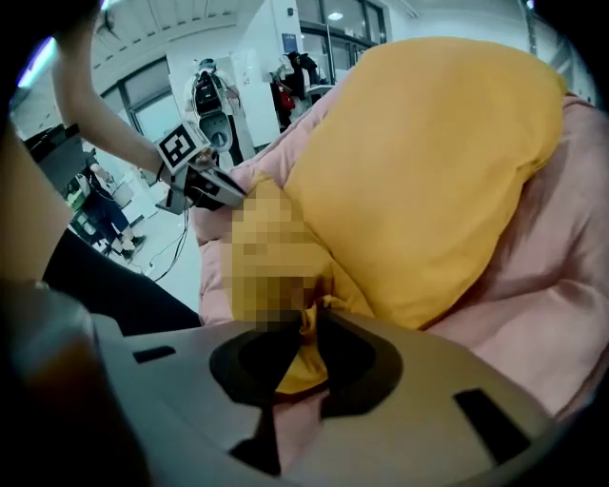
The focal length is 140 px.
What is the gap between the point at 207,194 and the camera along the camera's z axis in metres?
0.206

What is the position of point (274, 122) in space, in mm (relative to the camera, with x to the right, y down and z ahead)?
(-582, -1958, 1912)

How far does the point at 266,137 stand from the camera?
2024 millimetres

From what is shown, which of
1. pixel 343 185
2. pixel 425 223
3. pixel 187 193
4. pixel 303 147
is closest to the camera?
pixel 425 223

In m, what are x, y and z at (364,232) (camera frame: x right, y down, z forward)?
(0.055, -0.010, 0.140)

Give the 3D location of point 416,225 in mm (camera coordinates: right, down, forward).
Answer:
(91, -14, 107)

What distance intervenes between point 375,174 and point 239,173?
301 mm

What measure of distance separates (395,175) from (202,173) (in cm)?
27.5

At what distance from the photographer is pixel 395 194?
0.388 feet

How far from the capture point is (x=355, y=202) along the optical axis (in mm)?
147

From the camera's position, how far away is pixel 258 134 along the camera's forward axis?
1933 millimetres

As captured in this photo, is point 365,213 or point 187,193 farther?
point 187,193

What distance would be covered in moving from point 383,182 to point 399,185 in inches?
0.64

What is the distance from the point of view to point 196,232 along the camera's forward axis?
315 millimetres

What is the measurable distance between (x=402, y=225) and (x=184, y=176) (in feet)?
1.013

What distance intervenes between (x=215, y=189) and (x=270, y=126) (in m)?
2.541

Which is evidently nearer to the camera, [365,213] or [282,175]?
[365,213]

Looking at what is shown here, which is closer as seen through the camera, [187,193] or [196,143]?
[196,143]

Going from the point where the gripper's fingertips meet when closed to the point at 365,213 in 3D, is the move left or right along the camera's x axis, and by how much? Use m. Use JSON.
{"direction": "right", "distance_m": 0.063}

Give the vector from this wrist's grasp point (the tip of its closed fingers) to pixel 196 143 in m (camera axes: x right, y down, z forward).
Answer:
(-0.171, -0.209, 0.057)

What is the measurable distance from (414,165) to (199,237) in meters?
0.444

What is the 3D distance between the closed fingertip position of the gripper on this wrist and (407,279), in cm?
9.6

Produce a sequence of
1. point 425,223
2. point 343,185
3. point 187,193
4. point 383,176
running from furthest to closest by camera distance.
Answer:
point 187,193
point 343,185
point 383,176
point 425,223

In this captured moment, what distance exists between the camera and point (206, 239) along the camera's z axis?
0.322m

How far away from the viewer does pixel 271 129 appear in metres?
1.973

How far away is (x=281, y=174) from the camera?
32.5 centimetres
